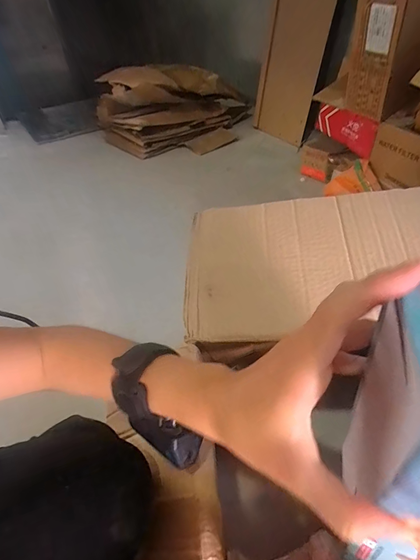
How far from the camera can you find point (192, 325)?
1.192 ft

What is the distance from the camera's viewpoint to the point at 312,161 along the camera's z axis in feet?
4.299

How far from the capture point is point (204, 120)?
5.532 ft

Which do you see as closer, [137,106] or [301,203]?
[301,203]

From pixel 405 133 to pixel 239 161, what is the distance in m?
0.878

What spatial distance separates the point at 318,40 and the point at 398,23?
2.457 ft

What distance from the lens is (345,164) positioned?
122.1 centimetres

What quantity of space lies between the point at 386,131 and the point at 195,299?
89.9 centimetres

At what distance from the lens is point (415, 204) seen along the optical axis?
0.399 meters

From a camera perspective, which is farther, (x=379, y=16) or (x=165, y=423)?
(x=379, y=16)

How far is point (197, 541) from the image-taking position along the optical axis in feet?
0.843

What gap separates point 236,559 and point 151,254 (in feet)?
6.174

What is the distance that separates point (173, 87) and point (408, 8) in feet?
3.168

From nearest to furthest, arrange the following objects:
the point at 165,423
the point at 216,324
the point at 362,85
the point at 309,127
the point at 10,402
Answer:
1. the point at 165,423
2. the point at 216,324
3. the point at 10,402
4. the point at 362,85
5. the point at 309,127

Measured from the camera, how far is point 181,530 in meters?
0.270

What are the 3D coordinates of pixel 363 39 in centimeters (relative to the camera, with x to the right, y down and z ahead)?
(39.6, -62.3, 80.5)

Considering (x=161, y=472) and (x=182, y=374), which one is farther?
(x=161, y=472)

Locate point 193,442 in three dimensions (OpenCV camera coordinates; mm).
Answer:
(-14, 133, 256)

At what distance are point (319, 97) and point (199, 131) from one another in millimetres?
714

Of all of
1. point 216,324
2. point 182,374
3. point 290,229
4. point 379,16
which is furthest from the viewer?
point 379,16

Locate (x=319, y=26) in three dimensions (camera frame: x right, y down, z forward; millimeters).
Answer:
(464, -1075, 1322)

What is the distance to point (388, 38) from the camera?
753 millimetres

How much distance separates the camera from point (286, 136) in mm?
1600
